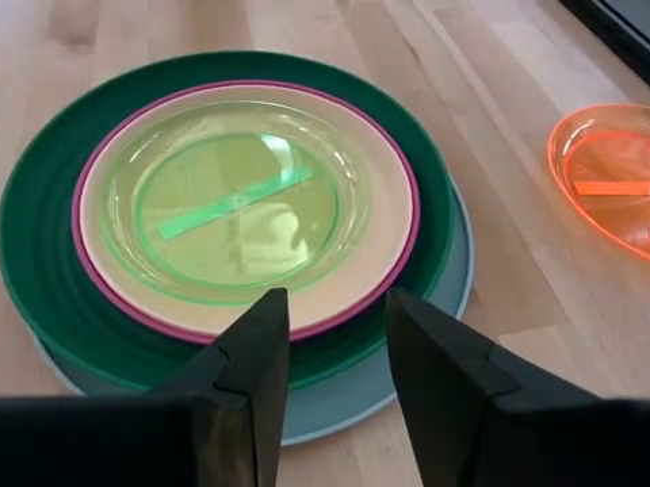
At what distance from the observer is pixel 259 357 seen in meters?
0.070

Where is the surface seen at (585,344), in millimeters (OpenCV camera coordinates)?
(140, 54, 246)

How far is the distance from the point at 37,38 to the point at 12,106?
0.326 ft

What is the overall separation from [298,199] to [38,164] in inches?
5.92

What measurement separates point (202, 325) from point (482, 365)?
15.0cm

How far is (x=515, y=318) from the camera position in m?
0.252

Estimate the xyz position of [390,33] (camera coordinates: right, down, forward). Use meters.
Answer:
(0.062, -0.200, 0.424)

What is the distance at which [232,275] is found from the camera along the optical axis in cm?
22.9

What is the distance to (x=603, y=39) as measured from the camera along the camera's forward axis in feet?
1.452

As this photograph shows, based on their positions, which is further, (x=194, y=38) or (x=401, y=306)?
(x=194, y=38)

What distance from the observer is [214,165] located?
27.1 cm

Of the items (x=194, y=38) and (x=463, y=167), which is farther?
(x=194, y=38)

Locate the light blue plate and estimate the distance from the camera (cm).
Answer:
(457,290), 24.9 cm

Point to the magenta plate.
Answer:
[409, 223]

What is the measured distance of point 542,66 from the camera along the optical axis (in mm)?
408

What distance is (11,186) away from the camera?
22.4 cm

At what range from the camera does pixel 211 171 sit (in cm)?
26.9

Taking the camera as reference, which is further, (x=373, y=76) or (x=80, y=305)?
(x=373, y=76)

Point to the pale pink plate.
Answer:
(106, 203)
